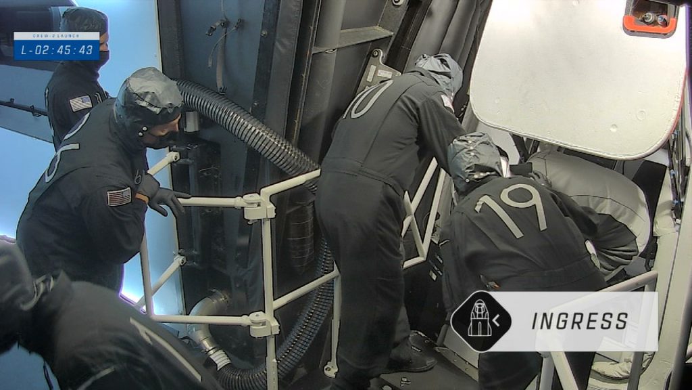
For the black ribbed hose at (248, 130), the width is 0.4 ft.
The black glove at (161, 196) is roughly 0.4 ft across.
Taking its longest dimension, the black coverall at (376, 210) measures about 5.0 ft.
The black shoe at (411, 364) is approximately 0.3 ft in width.
